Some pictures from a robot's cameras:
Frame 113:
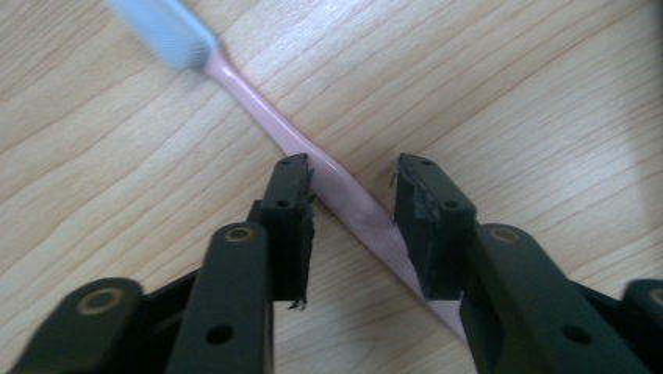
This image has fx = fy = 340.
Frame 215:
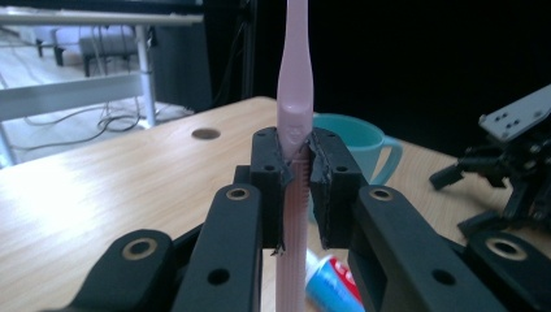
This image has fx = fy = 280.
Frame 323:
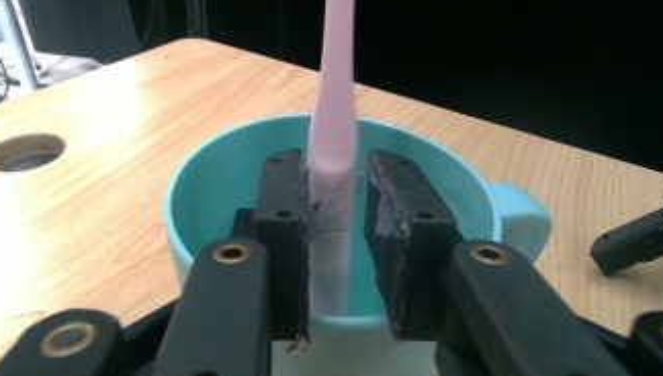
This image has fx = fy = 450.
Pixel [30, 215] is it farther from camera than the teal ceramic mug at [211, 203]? Yep
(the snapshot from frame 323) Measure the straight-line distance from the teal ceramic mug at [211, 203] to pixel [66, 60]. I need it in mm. 2095 mm
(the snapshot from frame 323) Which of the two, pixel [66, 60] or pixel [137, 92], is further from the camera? Pixel [66, 60]
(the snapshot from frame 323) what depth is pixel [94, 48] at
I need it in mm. 1580 mm
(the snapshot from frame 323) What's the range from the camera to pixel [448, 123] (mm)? 379 mm
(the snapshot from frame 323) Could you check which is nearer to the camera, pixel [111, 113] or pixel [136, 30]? Pixel [111, 113]
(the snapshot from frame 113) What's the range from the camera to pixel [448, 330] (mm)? 125 mm
